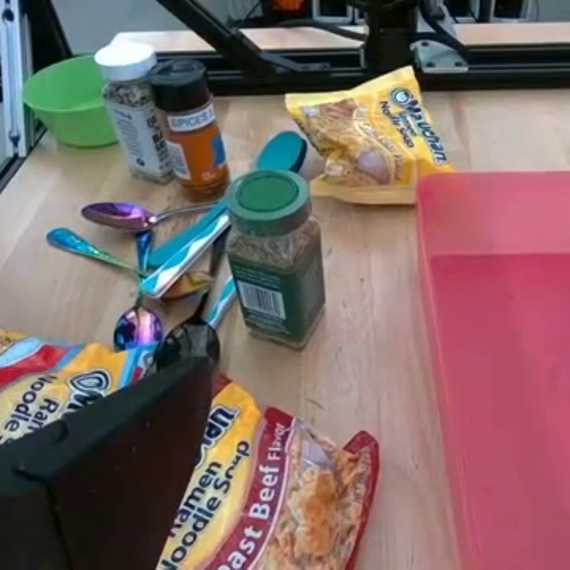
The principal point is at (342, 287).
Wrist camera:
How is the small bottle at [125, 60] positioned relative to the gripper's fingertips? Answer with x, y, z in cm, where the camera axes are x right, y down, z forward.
[-17.6, -19.0, 27.6]
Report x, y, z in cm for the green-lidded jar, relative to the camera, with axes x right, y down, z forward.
[-3.8, -2.0, 27.5]
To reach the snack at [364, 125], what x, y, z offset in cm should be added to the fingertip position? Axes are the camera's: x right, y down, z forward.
[0.6, -15.1, 31.0]
